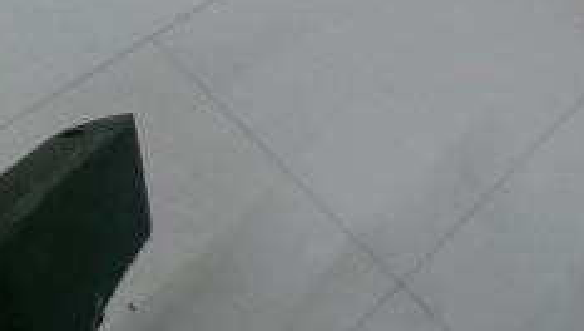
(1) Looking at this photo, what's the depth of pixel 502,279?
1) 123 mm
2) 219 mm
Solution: 1
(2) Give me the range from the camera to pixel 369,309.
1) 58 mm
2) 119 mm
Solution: 2
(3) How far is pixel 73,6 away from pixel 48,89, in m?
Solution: 0.027 m
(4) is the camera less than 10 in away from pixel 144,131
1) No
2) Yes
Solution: 2
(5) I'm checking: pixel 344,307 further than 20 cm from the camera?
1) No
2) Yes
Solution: 1
